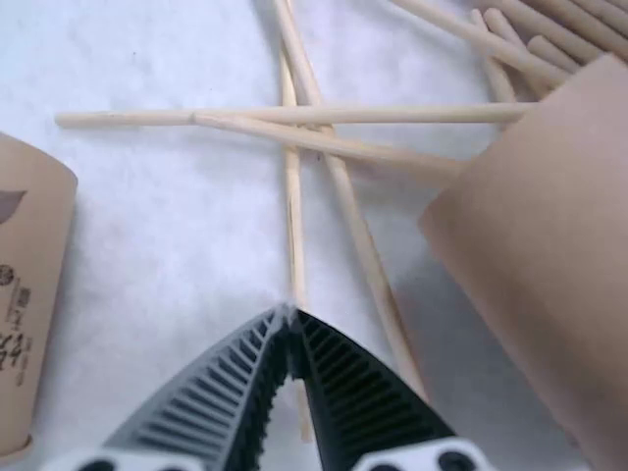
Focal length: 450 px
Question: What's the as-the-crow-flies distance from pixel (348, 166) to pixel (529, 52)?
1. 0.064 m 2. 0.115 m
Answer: 1

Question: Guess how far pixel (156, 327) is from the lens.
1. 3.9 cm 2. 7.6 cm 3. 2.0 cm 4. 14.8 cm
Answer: 4

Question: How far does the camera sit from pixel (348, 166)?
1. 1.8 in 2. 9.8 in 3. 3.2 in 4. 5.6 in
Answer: 4

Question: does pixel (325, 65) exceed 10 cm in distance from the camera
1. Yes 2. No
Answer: 1

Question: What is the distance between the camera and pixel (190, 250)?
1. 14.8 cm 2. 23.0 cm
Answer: 1

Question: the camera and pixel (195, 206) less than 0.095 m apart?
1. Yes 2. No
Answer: 2

